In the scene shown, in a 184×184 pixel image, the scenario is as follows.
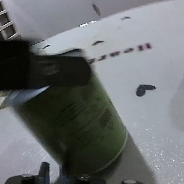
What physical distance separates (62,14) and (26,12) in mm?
248

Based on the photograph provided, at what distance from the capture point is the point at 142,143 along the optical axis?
17.5 cm

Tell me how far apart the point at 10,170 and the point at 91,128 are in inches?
4.87

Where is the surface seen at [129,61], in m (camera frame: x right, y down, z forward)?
(0.059, -0.048, 0.323)

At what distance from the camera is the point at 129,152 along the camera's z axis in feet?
0.568

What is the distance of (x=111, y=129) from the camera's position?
15.0 centimetres

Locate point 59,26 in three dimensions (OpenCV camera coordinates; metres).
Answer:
(-0.198, -0.430, 1.298)

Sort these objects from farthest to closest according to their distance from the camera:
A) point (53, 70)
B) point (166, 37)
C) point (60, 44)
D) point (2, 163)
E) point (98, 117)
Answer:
point (60, 44)
point (166, 37)
point (2, 163)
point (98, 117)
point (53, 70)

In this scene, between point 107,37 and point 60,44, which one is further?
point 60,44

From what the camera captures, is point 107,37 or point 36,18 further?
point 36,18

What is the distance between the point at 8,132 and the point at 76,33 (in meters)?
0.424

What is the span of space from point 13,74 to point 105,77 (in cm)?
23.5

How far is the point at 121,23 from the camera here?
0.536 m

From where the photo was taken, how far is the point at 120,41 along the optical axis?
0.416m

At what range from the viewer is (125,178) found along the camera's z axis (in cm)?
15.1

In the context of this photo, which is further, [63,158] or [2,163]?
[2,163]

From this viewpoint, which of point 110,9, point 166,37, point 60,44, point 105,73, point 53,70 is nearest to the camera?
point 53,70

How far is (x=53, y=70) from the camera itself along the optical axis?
0.094m

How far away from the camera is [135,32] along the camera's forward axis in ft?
1.424

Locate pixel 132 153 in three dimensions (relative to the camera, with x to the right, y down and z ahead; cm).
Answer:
(3.6, 5.1, 17.0)

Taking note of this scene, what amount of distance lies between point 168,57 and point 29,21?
120.8 cm

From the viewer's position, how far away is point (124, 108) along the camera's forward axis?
229 mm

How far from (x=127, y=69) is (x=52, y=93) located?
0.654 ft
